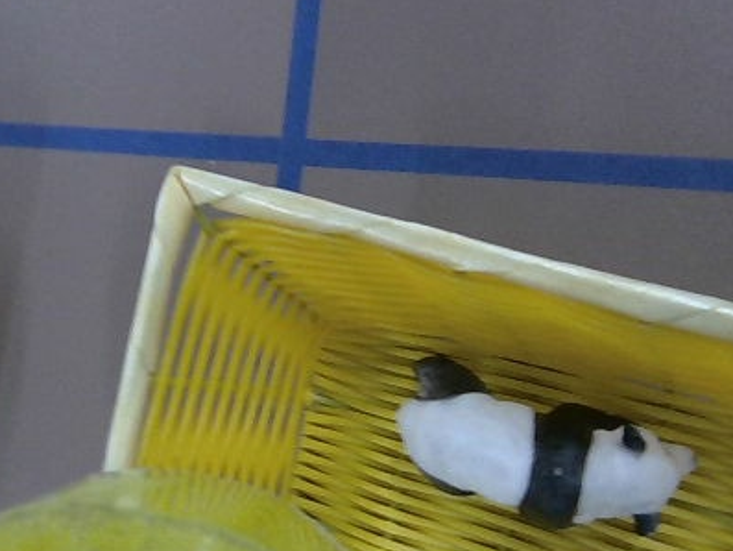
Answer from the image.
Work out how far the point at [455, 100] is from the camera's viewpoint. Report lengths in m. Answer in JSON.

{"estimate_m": 0.348}

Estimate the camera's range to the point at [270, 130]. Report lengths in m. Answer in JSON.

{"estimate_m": 0.344}

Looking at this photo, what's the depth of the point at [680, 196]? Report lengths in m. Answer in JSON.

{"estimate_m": 0.307}

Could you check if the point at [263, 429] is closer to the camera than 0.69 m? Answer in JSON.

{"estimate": true}

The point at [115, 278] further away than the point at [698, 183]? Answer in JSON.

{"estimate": true}

